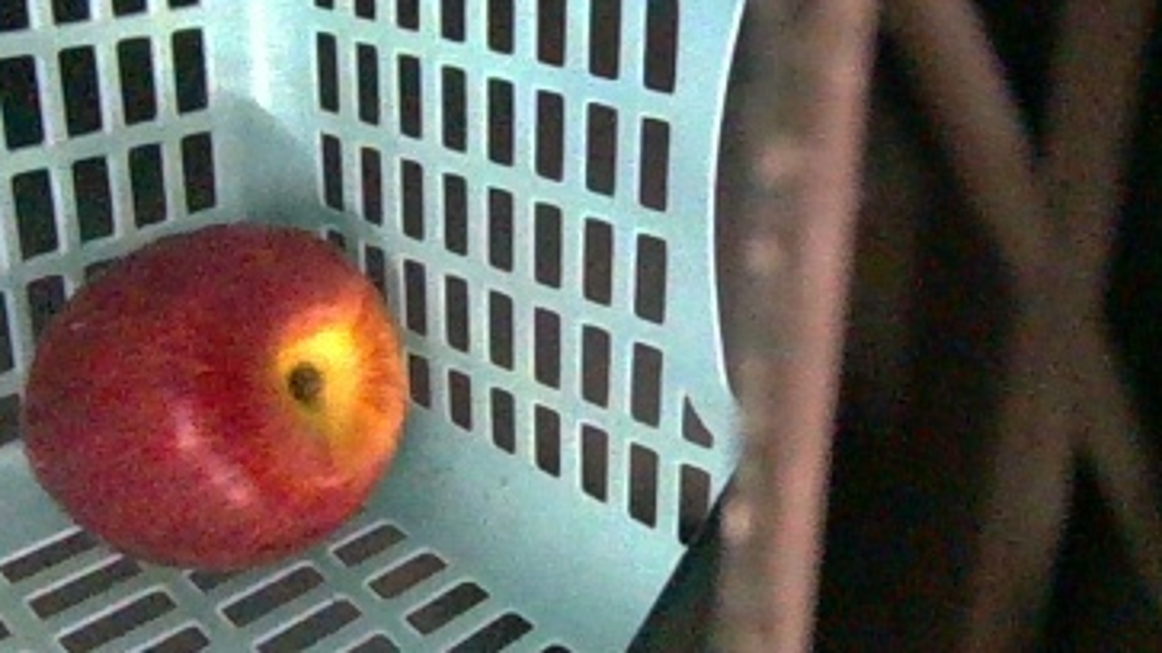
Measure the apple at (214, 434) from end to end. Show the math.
Real size ~ 7.7 cm
Edges: (214, 228), (214, 568)
Size in pixels = 568 - 228 = 340 px
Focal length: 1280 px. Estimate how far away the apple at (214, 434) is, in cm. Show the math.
Depth = focal length * real size / size in pixels = 1280 * 7.7 / 340 = 29.0 cm
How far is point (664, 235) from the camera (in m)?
0.275
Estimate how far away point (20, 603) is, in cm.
28.4
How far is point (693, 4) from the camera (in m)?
0.256
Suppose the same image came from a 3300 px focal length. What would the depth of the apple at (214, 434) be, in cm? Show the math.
Depth = focal length * real size / size in pixels = 3300 * 7.7 / 340 = 74.7 cm
